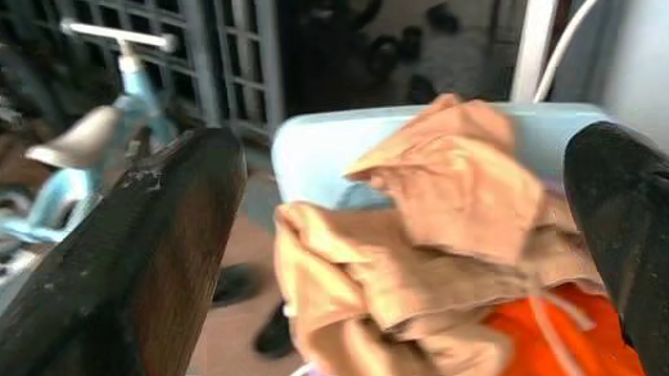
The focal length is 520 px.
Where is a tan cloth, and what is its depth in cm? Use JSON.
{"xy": [389, 289], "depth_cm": 38.9}
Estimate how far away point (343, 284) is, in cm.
40.4
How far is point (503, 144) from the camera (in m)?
0.525
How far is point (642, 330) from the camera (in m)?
0.077
